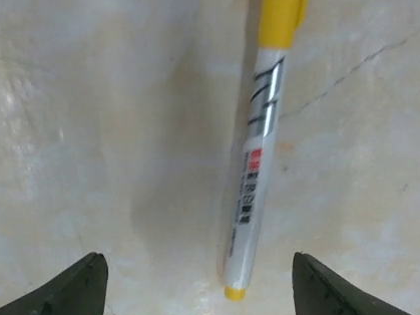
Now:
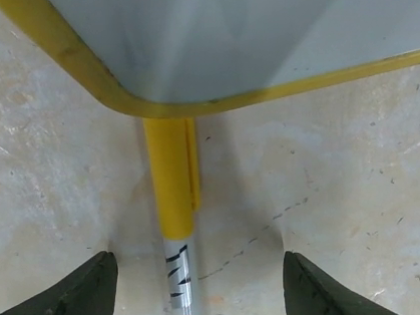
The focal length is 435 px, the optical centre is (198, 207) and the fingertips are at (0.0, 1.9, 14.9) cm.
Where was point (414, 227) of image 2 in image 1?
out of view
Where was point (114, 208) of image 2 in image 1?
[210, 14]
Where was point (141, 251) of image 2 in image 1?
[226, 72]
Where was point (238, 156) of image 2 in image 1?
out of view
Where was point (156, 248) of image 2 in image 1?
[244, 68]
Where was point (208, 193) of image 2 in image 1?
[312, 12]
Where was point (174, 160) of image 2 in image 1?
out of view
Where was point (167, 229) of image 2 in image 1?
[269, 32]
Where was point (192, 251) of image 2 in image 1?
[284, 73]
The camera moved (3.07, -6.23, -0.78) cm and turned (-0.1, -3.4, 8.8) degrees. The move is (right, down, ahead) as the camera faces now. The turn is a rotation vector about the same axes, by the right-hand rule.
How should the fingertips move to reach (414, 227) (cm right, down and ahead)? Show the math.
In image 1: out of view, so can't triangulate
Depth by eye ~ 15.2 cm
Right of the camera = (x - centre x) * depth / focal length = (414 - 198) * 15.2 / 435 = 7.5 cm
Down from the camera = (y - centre y) * depth / focal length = (227 - 207) * 15.2 / 435 = 0.7 cm
Offset = (right, down, depth) - fingertips = (7.5, 0.7, 15.2) - (0.0, 1.9, 14.9) = (7.5, -1.2, 0.3) cm
Between the fingers? no
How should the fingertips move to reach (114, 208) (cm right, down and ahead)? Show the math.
In image 1: (210, 14)
Lens distortion: small
Corrected for the turn = (210, 14) rotated by (0.1, 3.4, -8.8) degrees = (206, 11)
Shift in y = 11 - 208 = -197 px
Pixels from centre = 11 - 207 = -196 px
Depth = (focal length * move down - pixels from centre * move ahead) / shift = (435 * (-6.23) - (-196) * (-0.78)) / (-197) = (-2710.05 - 152.88) / (-197) = -2862.93 / (-197) = 14.5 cm
Right of the camera = (x - centre x) * depth / focal length = (114 - 198) * 14.5 / 435 = -2.8 cm
Down from the camera = (y - centre y) * depth / focal length = (208 - 207) * 14.5 / 435 = 0.0 cm
Offset = (right, down, depth) - fingertips = (-2.8, 0.0, 14.5) - (0.0, 1.9, 14.9) = (-2.8, -1.9, -0.4) cm
Between the fingers? maybe
